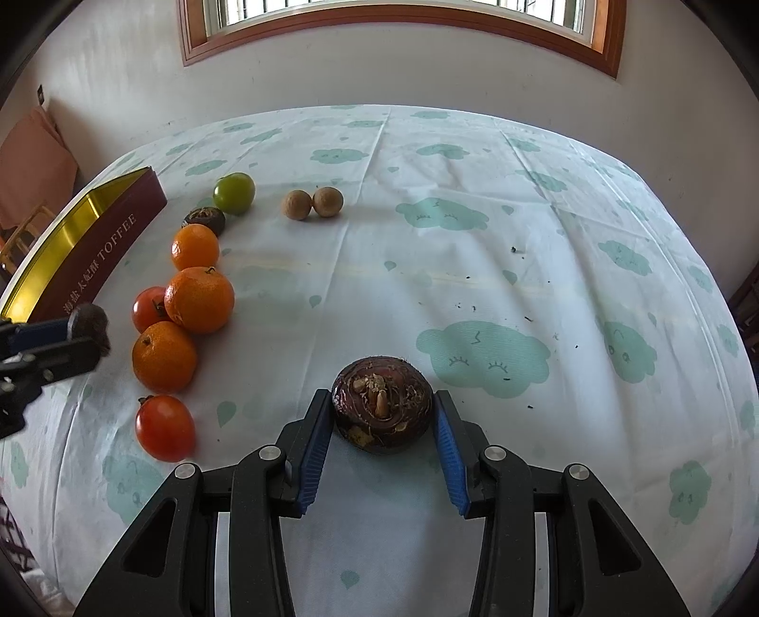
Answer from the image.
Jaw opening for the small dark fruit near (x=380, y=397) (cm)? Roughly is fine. Roughly 4 centimeters
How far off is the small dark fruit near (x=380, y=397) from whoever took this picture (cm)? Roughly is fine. Roughly 10 centimeters
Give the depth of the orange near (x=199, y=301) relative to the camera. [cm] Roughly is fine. Roughly 12 centimeters
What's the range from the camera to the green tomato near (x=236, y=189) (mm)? Roughly 194 millimeters
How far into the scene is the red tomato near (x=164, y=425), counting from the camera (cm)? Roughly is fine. Roughly 9 centimeters
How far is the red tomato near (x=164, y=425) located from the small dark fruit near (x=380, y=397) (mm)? Roughly 91 millimeters
